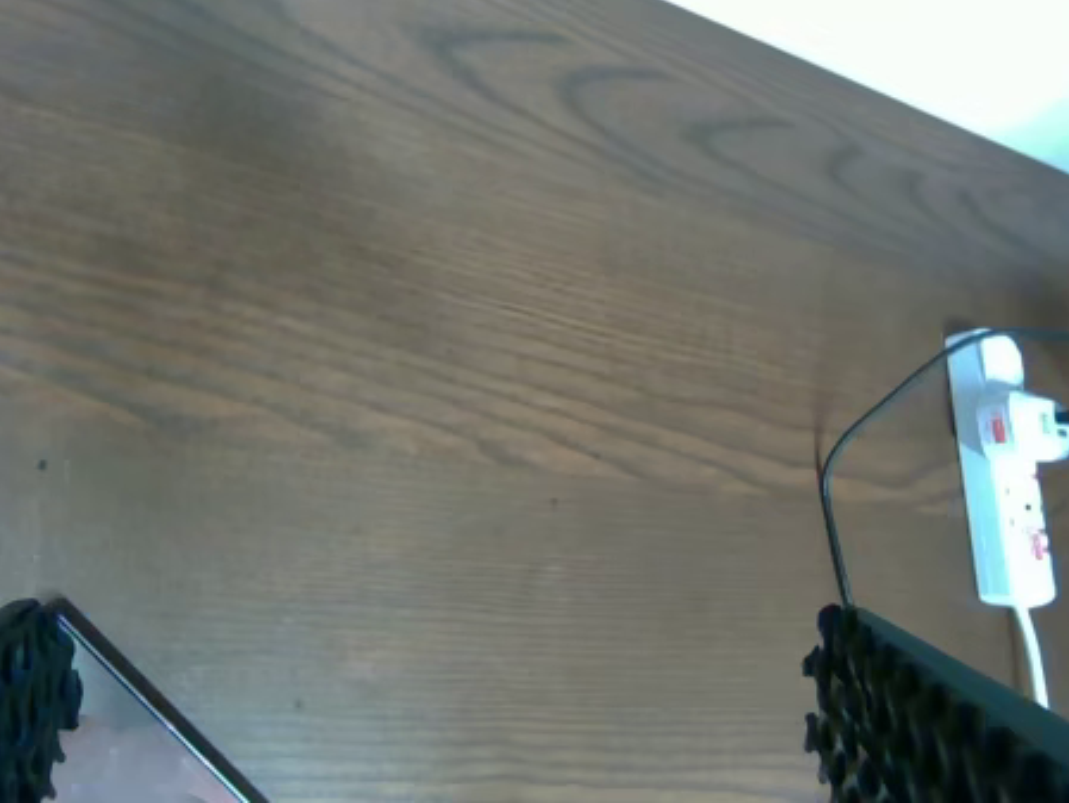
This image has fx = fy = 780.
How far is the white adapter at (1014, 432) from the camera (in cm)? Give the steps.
Physical size ≈ 20.3 cm
Opposite edges: (1002, 337), (1038, 604)
Apparent size = √((1038 − 1002)² + (604 − 337)²) = 269 px
Distance = focal length × physical size / apparent size = 780 × 20.3 / 269 = 58.9 cm
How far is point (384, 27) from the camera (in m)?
0.453
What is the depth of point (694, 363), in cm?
50.2
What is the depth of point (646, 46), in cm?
55.2
